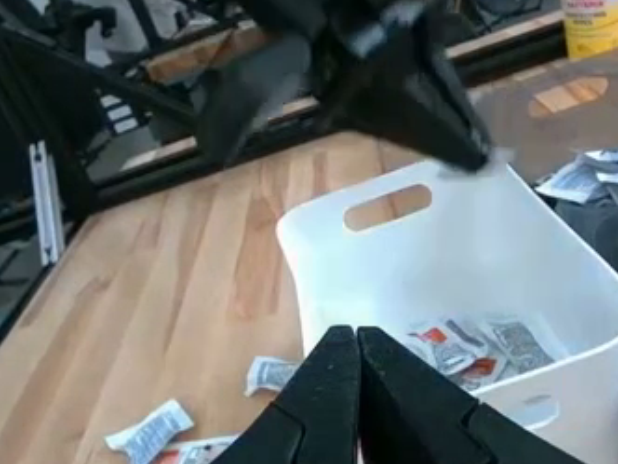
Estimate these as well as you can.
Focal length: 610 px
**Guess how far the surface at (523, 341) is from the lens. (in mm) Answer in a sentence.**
From the viewpoint of this photo, the surface at (523, 341) is 317 mm away.

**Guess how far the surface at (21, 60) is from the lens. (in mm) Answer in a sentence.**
From the viewpoint of this photo, the surface at (21, 60) is 698 mm away.

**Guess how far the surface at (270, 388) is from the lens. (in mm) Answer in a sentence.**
From the viewpoint of this photo, the surface at (270, 388) is 363 mm away.

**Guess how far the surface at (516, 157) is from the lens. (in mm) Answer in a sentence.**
From the viewpoint of this photo, the surface at (516, 157) is 449 mm away.

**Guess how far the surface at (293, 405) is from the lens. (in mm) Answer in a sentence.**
From the viewpoint of this photo, the surface at (293, 405) is 74 mm away.

